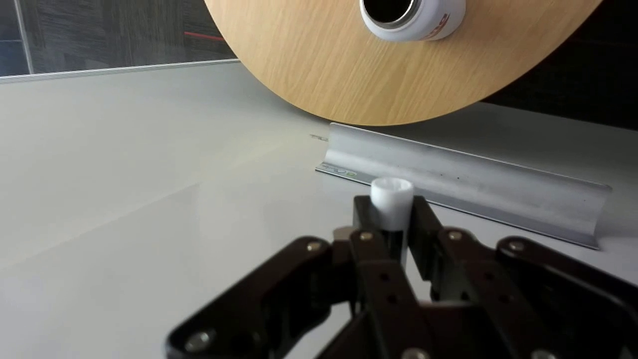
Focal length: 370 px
Measure the white marker located at (x=391, y=190) to the long silvery-white strip located at (x=539, y=201), straight line. Use centimetres. Round it. Answer in JSON.
Answer: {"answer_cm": 31}
The long silvery-white strip located at (x=539, y=201) or the white marker located at (x=391, y=190): which one is nearer the camera? Answer in JSON.
Answer: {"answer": "white marker"}
Find the true width of the long silvery-white strip located at (x=539, y=201). Use centimetres. Round it. Answer in JSON.
Answer: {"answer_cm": 6}
